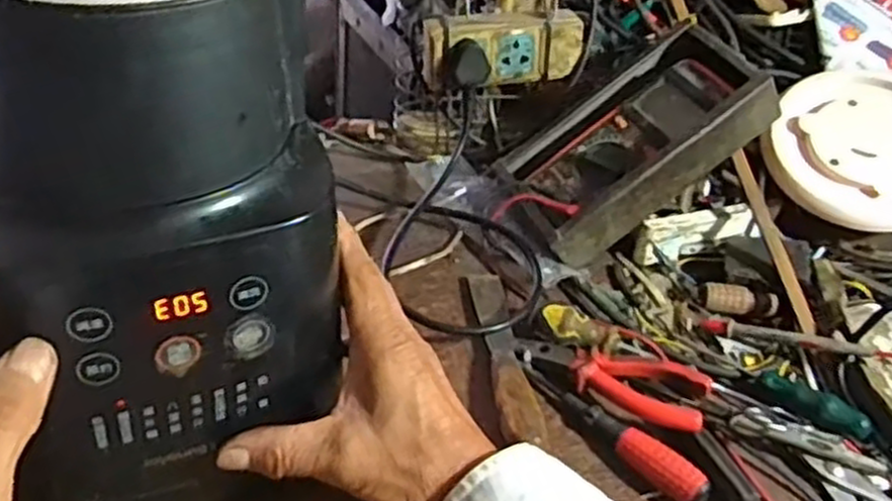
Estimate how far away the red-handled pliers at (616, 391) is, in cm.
51.7
